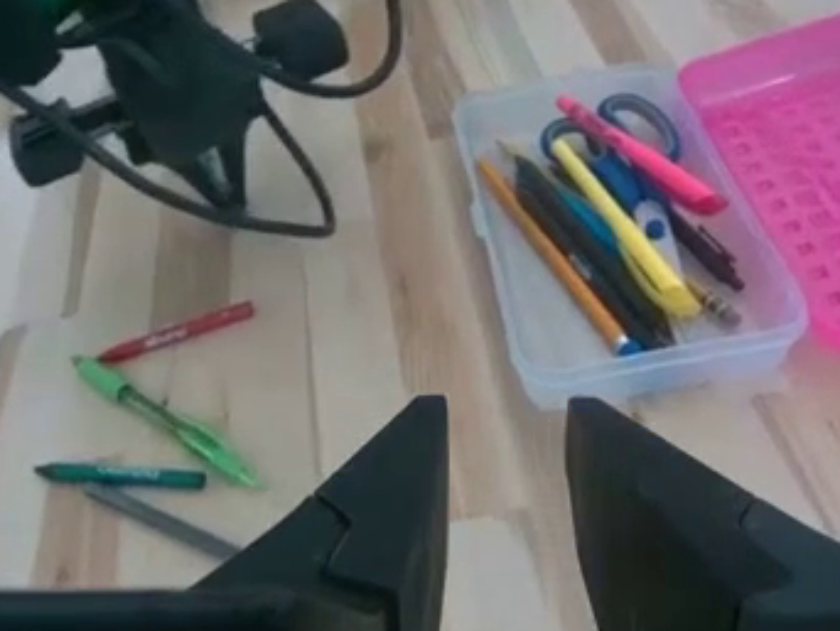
Operator: Where is the grey pen located at x=131, y=507 left-right relative to the gripper fingers, and how far? Use centimeters. Tell me briefly.
Robot: Probably 14.9 cm to the left.
Operator: Where is the red pen located at x=679, y=182 left-right relative to the gripper fingers, and how far? Use centimeters. Tell me briefly.
Robot: Probably 11.6 cm to the right.
Operator: Where is the red pencil left-right relative to the gripper fingers, and how far? Use centimeters. Tell me briefly.
Robot: Probably 14.7 cm to the left.
Operator: In the wrist camera's image, what's the vertical gap between the grey pen located at x=131, y=507 and the gripper's pointing direction? Use centimeters. Answer in a sentence.
Robot: Offset is 16.4 cm down.
